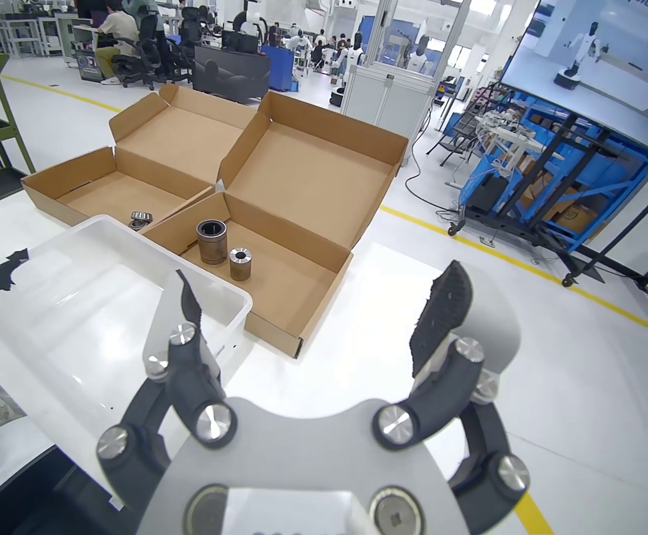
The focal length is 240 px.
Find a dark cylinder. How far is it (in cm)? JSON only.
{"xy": [212, 231], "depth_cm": 44.9}
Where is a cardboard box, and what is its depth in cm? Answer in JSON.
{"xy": [183, 128], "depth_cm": 62.2}
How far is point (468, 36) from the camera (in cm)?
369.9
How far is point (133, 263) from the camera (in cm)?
41.2
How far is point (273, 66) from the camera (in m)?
3.641
